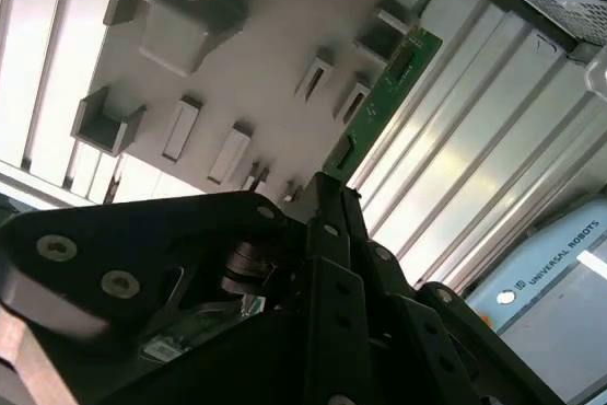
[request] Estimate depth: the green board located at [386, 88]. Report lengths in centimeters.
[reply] 17.4
